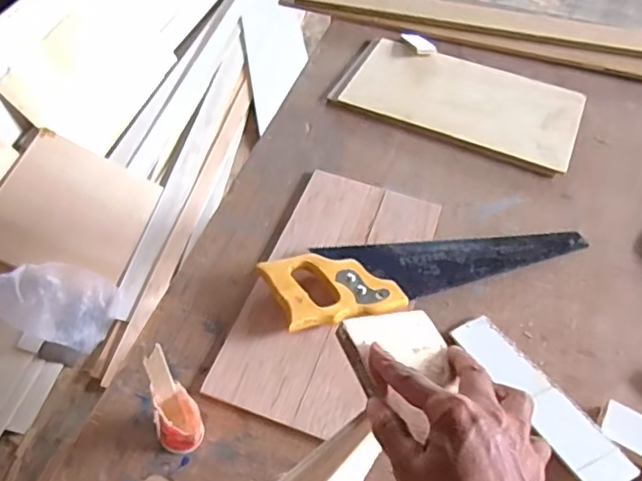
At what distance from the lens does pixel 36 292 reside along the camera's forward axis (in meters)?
1.41

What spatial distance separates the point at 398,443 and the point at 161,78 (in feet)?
6.79

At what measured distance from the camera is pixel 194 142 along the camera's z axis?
6.633 ft

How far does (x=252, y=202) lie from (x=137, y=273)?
3.295 ft

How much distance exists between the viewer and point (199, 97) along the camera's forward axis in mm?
2151

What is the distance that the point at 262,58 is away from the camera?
2325 millimetres

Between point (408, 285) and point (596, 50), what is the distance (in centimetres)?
67.6

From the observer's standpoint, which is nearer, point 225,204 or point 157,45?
point 225,204

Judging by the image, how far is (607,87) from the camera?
3.278 ft

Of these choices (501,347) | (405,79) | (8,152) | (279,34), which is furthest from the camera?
(279,34)

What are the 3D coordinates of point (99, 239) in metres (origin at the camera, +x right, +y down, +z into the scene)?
(-0.633, -0.003, 1.611)

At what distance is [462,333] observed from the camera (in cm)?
65.2

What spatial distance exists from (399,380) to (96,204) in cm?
151.1

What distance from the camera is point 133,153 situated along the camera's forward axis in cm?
188.7

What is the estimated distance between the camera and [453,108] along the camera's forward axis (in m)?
0.91

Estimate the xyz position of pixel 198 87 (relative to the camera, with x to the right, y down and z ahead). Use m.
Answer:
(-0.469, -0.585, 2.176)

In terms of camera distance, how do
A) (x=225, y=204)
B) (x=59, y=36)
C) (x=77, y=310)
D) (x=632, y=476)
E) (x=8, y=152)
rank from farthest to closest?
(x=59, y=36), (x=8, y=152), (x=77, y=310), (x=225, y=204), (x=632, y=476)

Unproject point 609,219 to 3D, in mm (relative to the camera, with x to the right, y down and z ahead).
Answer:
(388, -28, 798)

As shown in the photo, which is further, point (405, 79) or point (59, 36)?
point (59, 36)

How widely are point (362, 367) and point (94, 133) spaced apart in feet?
5.75

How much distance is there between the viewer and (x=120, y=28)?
6.669ft

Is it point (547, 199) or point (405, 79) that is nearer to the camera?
point (547, 199)

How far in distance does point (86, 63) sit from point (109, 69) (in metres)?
0.10
